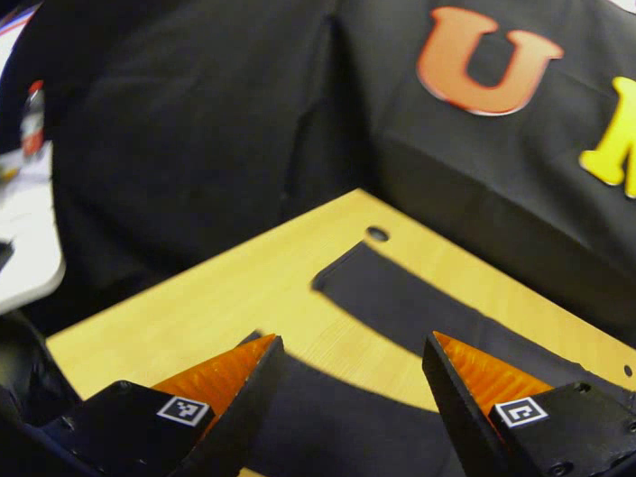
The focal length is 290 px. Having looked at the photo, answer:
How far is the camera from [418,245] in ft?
1.974

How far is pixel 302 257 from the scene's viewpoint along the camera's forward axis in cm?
47.4

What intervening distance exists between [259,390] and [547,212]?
0.668 m

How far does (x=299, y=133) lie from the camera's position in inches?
29.96

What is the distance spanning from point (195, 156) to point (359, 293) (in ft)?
1.974

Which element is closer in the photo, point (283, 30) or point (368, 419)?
point (368, 419)

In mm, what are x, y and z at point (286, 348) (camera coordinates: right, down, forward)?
(-41, 147, 319)

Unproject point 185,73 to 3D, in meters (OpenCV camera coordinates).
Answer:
(-0.358, -0.461, 0.564)

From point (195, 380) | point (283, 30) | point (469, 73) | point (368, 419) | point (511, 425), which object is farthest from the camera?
point (283, 30)

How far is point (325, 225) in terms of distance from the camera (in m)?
0.575

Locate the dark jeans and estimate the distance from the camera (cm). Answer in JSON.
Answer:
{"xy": [364, 427], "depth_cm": 24.2}

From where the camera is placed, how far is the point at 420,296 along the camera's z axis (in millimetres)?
447

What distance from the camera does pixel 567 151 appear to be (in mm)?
413

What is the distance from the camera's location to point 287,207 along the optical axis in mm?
905

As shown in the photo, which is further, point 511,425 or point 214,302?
point 214,302

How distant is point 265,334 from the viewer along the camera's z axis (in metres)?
0.330

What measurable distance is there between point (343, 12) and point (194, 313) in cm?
82.8

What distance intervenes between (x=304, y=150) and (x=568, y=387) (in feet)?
2.696
